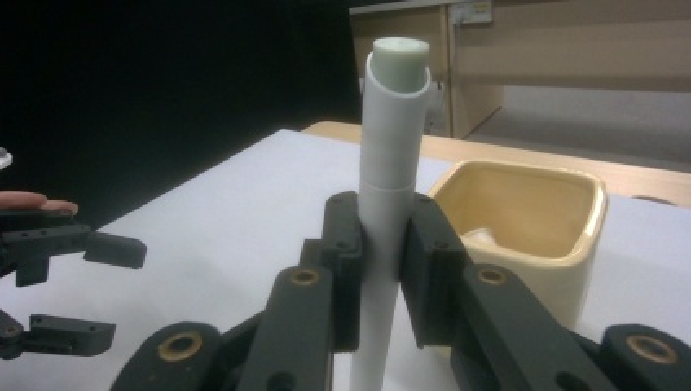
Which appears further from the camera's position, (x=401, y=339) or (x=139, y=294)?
(x=139, y=294)

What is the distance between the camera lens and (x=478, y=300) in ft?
0.205

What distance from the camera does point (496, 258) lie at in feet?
0.511

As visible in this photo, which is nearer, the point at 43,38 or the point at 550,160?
the point at 550,160

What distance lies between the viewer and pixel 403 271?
9.1 cm

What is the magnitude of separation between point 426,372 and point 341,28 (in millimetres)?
1353

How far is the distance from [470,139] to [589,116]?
0.700m

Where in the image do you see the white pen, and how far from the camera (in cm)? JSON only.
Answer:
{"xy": [390, 202], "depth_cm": 8.2}

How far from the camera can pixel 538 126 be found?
202.1 centimetres

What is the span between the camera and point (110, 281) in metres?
0.375

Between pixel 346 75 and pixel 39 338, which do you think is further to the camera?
pixel 346 75

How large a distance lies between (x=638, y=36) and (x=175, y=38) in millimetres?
1512

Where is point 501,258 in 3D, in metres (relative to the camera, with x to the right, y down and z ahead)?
(0.068, 0.028, 0.154)

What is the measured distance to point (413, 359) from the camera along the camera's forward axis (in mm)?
240

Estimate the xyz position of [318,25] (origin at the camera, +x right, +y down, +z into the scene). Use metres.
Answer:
(-0.098, -0.635, 1.318)

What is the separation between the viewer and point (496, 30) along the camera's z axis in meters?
1.484

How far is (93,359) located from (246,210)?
209 mm

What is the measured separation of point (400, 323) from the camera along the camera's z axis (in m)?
0.265
